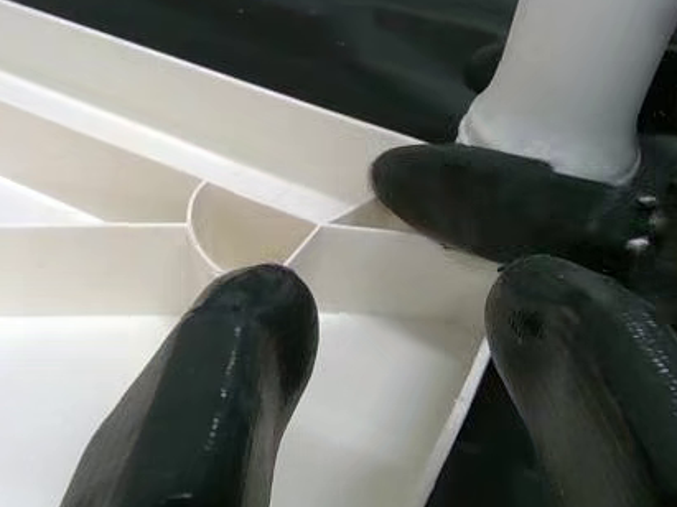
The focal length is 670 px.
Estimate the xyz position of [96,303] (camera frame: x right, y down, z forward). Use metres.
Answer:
(-0.074, 0.015, 0.208)

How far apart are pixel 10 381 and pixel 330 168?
0.117 m

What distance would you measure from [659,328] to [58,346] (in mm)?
179

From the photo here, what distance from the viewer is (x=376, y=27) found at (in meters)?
0.469

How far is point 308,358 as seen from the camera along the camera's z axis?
0.091 m

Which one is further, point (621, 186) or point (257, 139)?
point (257, 139)

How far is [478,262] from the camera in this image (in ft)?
0.670

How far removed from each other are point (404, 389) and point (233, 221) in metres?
0.078

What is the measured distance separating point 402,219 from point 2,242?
116mm

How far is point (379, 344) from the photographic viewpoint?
210 mm

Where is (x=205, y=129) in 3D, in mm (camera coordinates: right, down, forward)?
(-47, -44, 238)

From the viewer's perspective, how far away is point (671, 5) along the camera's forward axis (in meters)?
0.161

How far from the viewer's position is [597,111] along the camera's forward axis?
0.173 meters

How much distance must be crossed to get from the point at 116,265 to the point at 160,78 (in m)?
0.075

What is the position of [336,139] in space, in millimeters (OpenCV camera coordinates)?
(-1, -37, 221)

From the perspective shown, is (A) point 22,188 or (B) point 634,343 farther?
(A) point 22,188

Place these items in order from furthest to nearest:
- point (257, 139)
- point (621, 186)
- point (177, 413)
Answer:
1. point (257, 139)
2. point (621, 186)
3. point (177, 413)

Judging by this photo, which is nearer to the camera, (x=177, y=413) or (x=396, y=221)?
(x=177, y=413)

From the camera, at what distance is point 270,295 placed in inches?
3.37

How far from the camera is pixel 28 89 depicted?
255mm

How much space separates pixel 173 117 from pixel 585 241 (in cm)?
15.0

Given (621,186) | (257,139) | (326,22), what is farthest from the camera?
(326,22)

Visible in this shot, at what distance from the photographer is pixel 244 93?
0.225 metres
